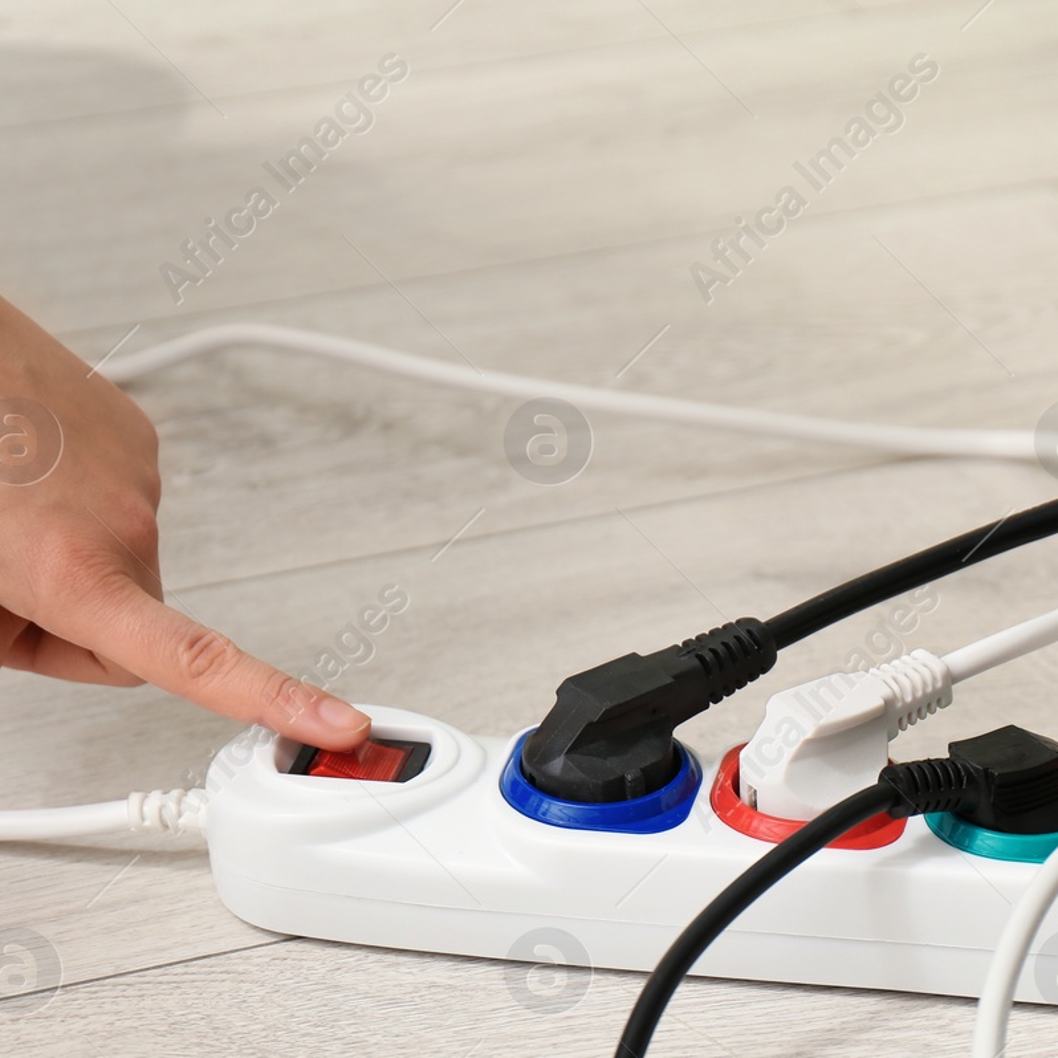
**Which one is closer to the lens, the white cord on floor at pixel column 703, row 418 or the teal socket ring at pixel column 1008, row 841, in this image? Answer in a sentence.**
The teal socket ring is closer.

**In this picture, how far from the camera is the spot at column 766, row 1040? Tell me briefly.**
68.3 cm, roughly.

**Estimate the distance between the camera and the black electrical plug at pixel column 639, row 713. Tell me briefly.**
Estimated at 69.3 cm.

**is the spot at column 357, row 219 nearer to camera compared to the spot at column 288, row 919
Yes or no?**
No.

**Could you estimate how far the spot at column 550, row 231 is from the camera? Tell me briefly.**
115.3 cm, roughly.

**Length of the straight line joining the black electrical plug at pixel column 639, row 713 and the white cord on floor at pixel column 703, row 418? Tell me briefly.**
Somewhere around 26.5 cm.

